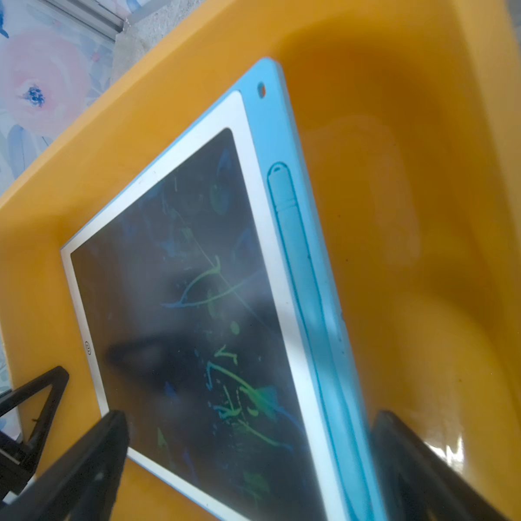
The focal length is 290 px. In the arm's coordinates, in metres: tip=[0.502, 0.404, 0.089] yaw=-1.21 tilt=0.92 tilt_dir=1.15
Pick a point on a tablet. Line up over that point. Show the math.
Tablet: pixel (199, 272)
Going straight down, the gripper lands at: (300, 406)
Offset right in the image ≈ -0.052 m
Offset up in the image ≈ 0.051 m
Image right, in the arm's axes = (cos(yaw), sin(yaw)) = (cos(-1.21), sin(-1.21)) = (0.353, -0.936)
Image up, in the arm's axes = (-sin(yaw), cos(yaw)) = (0.936, 0.353)
Move = offset right × image right + offset up × image up = -0.052 × (0.353, -0.936) + 0.051 × (0.936, 0.353) = (0.029, 0.067) m
Goal = tip + move = (0.502, 0.404) + (0.029, 0.067) = (0.531, 0.471) m
Distance to move = √(0.029² + 0.067²) = 0.073 m
Lined up already (within 0.02 m)? 0.073 ≥ 0.02, so no
